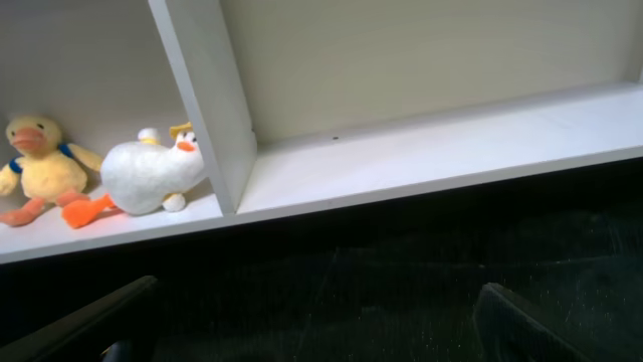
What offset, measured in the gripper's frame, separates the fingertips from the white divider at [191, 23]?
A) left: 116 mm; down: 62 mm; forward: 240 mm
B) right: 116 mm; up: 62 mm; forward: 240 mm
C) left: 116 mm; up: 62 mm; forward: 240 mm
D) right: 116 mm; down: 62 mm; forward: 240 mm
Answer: C
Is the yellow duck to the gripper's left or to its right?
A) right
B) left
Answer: B
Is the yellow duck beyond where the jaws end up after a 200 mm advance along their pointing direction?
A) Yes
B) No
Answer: A
